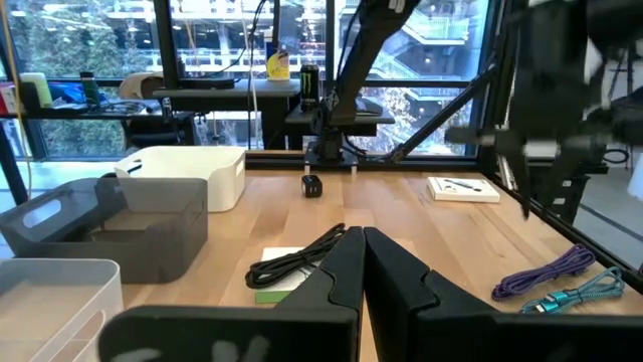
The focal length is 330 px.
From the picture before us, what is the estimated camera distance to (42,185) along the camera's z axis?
2862 millimetres

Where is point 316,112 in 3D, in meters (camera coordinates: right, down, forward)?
(-0.018, -0.168, 0.756)

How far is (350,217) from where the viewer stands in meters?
0.53

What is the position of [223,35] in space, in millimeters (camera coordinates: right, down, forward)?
(-851, -1253, 2722)

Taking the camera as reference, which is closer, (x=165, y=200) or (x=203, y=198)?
(x=203, y=198)

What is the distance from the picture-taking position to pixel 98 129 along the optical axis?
3.12 meters

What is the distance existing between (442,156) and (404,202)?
27.4 cm

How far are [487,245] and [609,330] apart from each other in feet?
1.55

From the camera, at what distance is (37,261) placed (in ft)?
0.90

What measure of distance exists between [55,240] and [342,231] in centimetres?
36.7

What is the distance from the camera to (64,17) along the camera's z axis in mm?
2766

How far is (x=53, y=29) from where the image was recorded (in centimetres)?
279.7

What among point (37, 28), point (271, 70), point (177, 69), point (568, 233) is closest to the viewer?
point (568, 233)

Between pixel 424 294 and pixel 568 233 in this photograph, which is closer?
pixel 424 294

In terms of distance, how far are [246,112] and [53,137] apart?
319.0cm

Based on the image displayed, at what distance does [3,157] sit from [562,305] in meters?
3.44

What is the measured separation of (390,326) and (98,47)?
3.66 metres

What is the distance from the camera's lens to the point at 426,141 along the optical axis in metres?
0.83

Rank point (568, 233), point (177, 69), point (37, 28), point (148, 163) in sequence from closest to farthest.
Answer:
1. point (568, 233)
2. point (148, 163)
3. point (177, 69)
4. point (37, 28)

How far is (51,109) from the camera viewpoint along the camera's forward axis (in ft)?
5.93

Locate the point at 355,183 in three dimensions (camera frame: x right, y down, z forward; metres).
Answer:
(0.064, -0.003, 0.687)

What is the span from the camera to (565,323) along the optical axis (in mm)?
33
